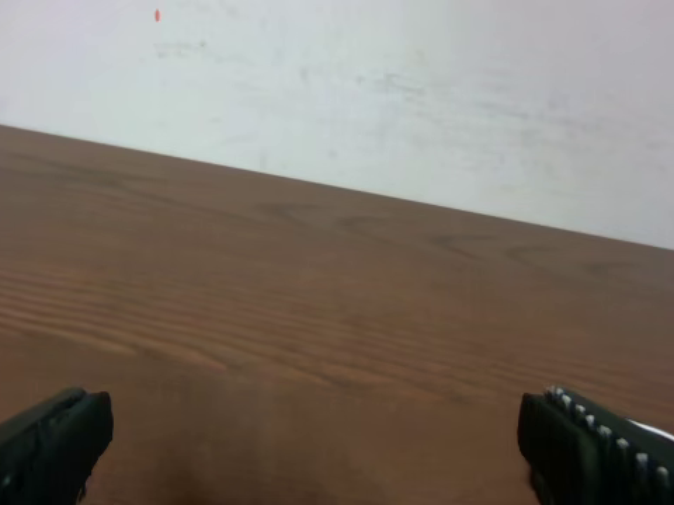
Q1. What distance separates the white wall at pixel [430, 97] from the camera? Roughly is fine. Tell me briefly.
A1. Depth: 548 mm.

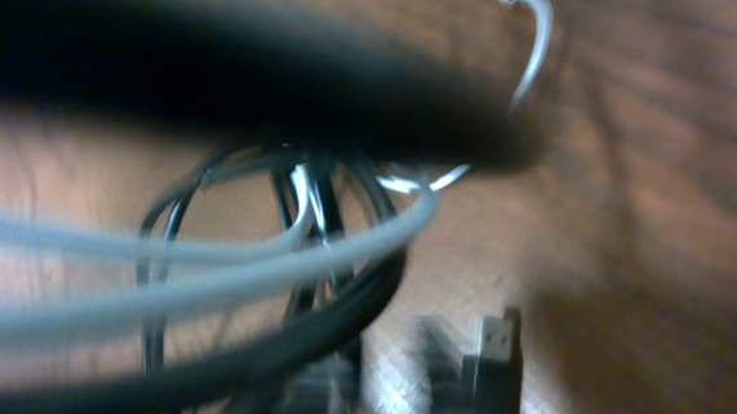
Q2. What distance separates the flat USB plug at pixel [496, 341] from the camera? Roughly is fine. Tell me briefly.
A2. Depth: 128 mm.

